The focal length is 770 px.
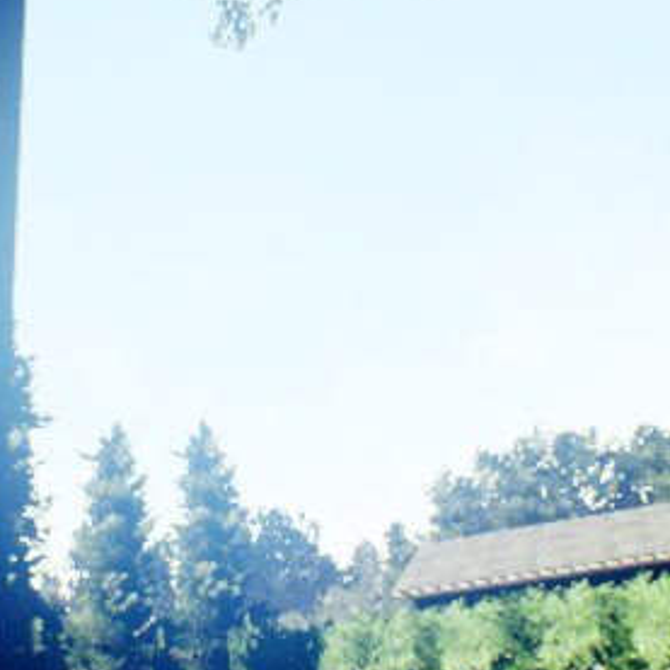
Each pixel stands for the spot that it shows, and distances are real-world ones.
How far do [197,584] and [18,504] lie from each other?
13.4 m

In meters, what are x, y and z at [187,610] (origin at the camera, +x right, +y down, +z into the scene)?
(-6.75, 11.99, 34.81)

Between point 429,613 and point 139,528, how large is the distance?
456 inches

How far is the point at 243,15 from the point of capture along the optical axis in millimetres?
13514

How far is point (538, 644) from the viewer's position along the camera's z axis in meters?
29.6

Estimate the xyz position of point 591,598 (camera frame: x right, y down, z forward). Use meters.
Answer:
(8.63, 8.94, 28.62)

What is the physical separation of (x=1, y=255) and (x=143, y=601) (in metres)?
25.3

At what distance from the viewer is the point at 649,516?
3511 cm

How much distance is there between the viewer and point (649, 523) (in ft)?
112

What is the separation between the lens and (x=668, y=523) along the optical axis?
33465 mm

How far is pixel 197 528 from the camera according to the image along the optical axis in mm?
36940

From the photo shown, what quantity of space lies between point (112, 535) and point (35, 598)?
1956cm

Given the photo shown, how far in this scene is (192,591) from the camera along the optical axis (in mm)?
35074

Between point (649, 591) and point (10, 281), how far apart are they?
90.4 feet

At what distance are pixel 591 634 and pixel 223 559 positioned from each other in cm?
1590

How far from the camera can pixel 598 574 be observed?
3199 cm

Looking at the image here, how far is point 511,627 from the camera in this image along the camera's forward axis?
30.0 metres

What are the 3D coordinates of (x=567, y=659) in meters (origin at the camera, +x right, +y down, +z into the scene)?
(7.69, 10.90, 28.37)
